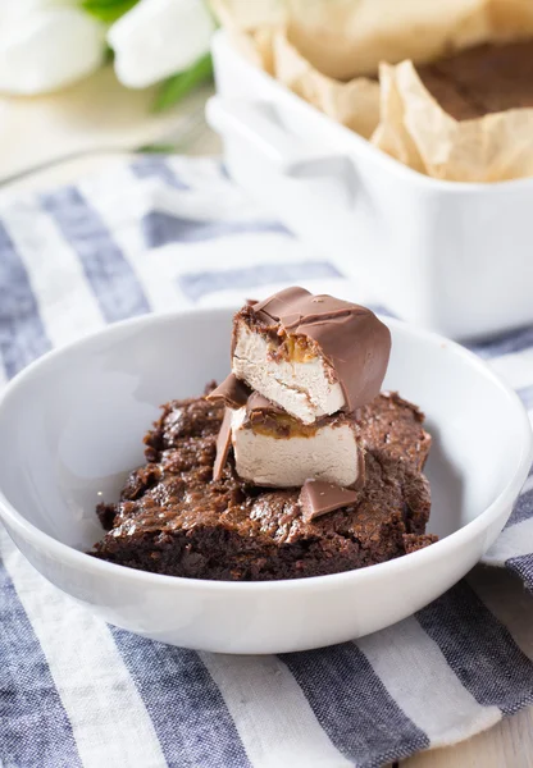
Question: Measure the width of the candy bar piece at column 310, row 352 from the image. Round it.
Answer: 3 centimeters

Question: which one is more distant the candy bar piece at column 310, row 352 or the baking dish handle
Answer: the baking dish handle

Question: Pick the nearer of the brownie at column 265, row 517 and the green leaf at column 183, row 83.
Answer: the brownie

